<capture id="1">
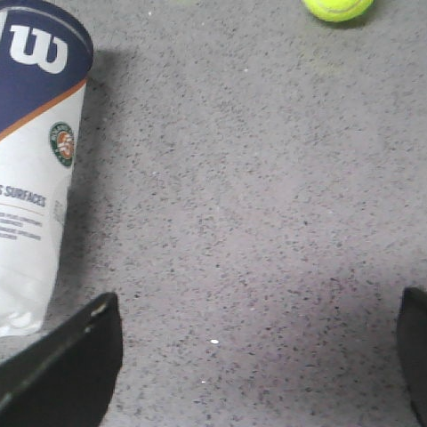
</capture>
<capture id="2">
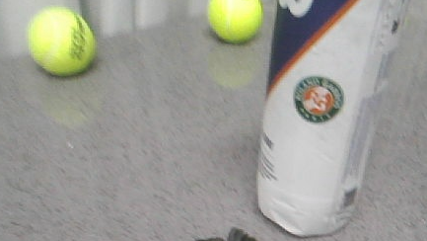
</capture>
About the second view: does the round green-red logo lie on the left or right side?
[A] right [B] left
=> A
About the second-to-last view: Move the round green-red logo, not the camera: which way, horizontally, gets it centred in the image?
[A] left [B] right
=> B
